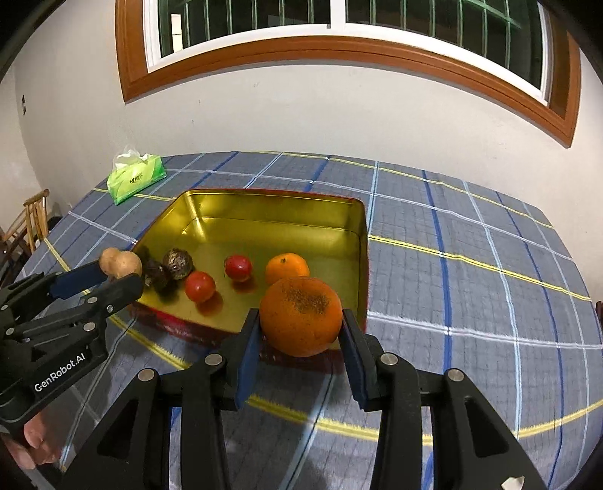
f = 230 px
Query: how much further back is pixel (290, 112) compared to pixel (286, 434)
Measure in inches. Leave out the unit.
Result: 15.2
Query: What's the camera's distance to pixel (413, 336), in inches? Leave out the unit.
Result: 7.4
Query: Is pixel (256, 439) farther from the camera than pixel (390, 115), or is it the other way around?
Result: pixel (390, 115)
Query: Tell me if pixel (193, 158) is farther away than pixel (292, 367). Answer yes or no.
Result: yes
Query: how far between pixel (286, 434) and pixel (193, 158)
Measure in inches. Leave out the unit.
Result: 22.8
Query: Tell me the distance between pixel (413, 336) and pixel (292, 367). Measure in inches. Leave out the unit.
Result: 4.5
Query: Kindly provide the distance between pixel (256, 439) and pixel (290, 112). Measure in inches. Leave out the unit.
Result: 25.2
